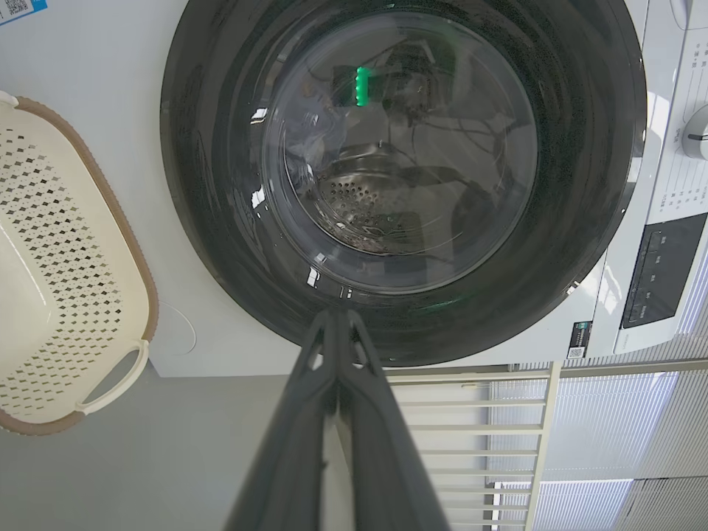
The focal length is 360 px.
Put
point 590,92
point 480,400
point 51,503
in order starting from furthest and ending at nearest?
1. point 480,400
2. point 51,503
3. point 590,92

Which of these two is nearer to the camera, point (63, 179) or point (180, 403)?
point (63, 179)

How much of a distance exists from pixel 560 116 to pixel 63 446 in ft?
2.15

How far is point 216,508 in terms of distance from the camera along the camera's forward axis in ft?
2.38

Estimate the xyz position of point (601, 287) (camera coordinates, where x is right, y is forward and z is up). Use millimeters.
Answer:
(275, 404, -25)

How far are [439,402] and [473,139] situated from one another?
1463 mm

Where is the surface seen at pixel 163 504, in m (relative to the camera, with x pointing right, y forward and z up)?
(-0.314, 0.582, -0.394)

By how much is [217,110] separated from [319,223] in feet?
0.53

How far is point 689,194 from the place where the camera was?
1.140 ft

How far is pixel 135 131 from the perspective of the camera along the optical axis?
375 millimetres

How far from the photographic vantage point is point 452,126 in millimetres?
360

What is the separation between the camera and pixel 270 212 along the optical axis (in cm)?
40.7

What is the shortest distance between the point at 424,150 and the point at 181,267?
332 mm

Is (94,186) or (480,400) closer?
(94,186)

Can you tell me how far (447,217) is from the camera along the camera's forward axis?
1.312 ft

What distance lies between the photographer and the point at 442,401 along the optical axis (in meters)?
1.60

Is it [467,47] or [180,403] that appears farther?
[180,403]

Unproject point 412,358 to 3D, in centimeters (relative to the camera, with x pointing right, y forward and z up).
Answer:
(6.8, 43.0, -11.1)

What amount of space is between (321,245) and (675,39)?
381mm

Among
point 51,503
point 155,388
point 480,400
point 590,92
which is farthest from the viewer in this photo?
point 480,400

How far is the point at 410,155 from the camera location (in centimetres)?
37.9

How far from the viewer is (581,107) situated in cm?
29.8

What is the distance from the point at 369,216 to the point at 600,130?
230 millimetres
